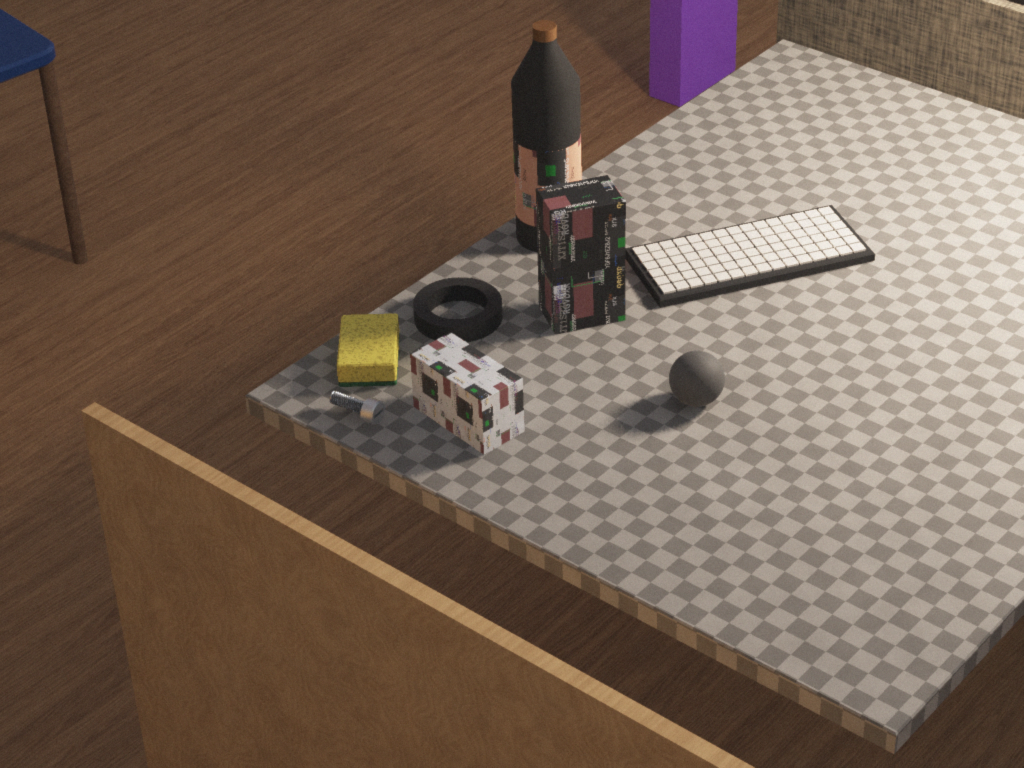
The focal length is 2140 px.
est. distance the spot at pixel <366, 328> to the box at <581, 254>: 0.28 meters
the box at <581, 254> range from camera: 2.62 meters
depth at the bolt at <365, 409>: 2.53 meters
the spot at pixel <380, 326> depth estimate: 2.65 meters
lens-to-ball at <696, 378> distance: 2.51 meters
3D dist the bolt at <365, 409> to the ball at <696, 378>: 0.39 meters
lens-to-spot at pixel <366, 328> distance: 2.65 meters
